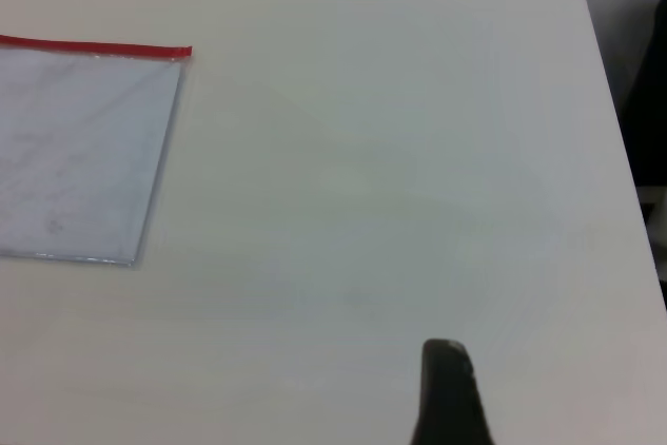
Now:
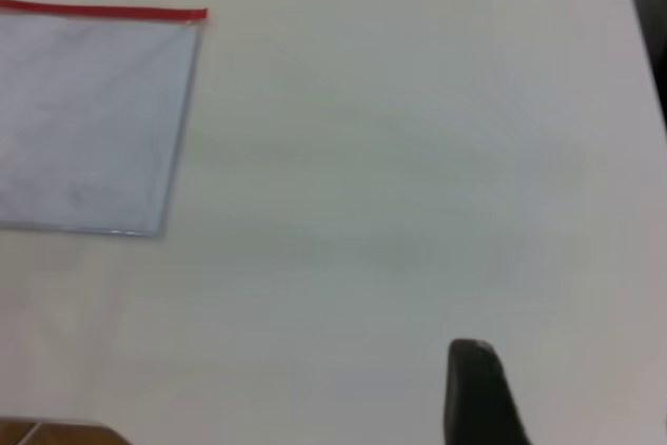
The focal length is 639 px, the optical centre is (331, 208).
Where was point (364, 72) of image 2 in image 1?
[341, 109]
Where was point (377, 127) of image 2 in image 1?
[354, 161]
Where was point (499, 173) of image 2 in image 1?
[473, 206]
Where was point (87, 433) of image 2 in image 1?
out of view
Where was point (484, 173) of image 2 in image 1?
[457, 206]
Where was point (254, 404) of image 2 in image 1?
[227, 433]
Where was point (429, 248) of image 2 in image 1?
[404, 278]
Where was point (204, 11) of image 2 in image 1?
[189, 49]
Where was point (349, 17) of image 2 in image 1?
[328, 58]
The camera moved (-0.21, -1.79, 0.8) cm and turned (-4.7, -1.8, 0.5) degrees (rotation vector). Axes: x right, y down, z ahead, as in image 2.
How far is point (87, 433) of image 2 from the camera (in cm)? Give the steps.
Match in image 1: out of view, so can't triangulate
Depth by eye ≈ 44.4 cm
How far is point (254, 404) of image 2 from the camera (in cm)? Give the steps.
Match in image 1: (227, 433)
Lens distortion: small
With the camera's turn undone = (227, 433) rotated by (4.7, 1.8, -0.5) degrees = (252, 376)
Shift in y = 376 - 404 = -28 px
Pixels from centre = 376 - 208 = 168 px
Depth = (focal length · move down - pixels from centre · move ahead) / shift = (639 · (-1.79) - 168 · 0.8) / (-28) = (-1143.81 - 134.4) / (-28) = -1278.21 / (-28) = 45.7 cm
